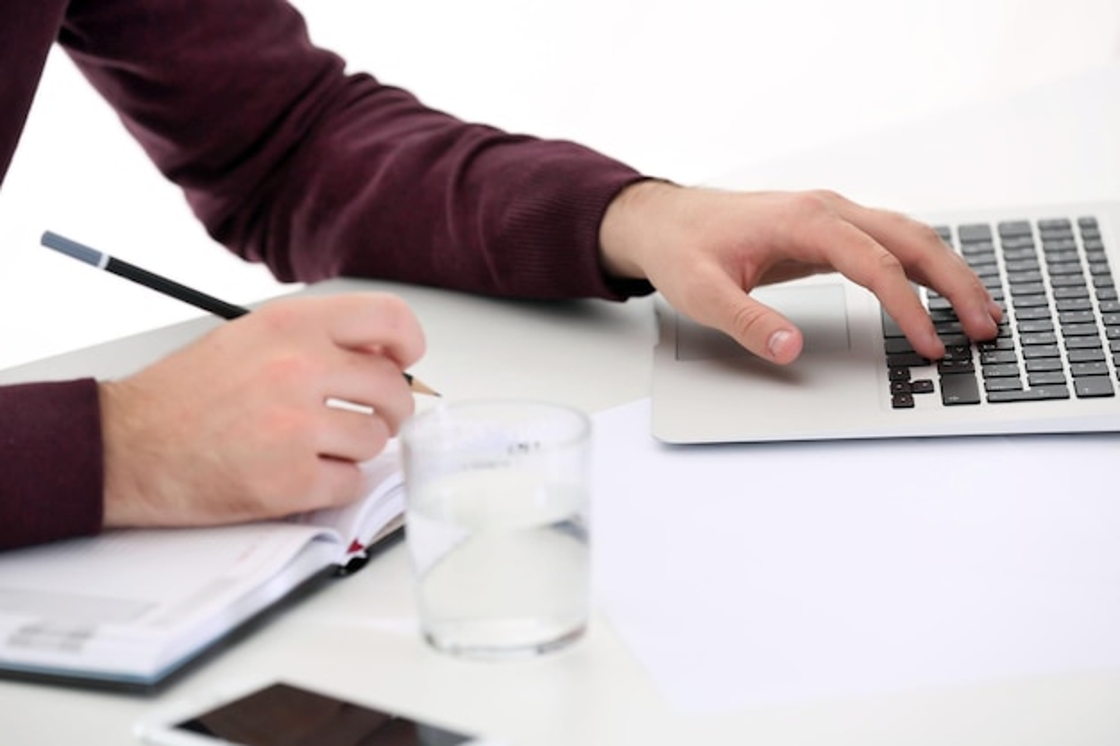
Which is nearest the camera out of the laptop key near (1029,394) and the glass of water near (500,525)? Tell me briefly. It's the glass of water.
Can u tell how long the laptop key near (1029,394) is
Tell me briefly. I'd put the laptop key near (1029,394) at 3.5 centimeters.
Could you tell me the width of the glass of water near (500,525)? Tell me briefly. About 6.4 centimeters, judging by the image.
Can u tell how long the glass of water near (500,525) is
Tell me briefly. It's 9.1 centimeters long.
